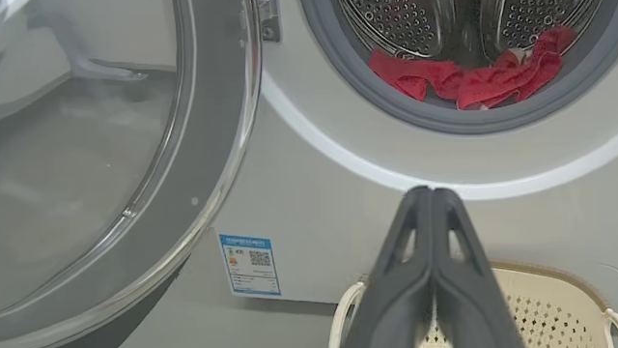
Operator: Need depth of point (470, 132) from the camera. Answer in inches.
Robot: 19.2 in
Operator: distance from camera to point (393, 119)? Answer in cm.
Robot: 50.9 cm
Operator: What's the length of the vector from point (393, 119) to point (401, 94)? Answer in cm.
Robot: 3.0 cm
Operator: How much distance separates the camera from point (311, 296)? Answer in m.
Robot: 0.671 m
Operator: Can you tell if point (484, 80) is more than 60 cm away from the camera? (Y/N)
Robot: N
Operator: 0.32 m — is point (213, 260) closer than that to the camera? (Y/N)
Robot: N
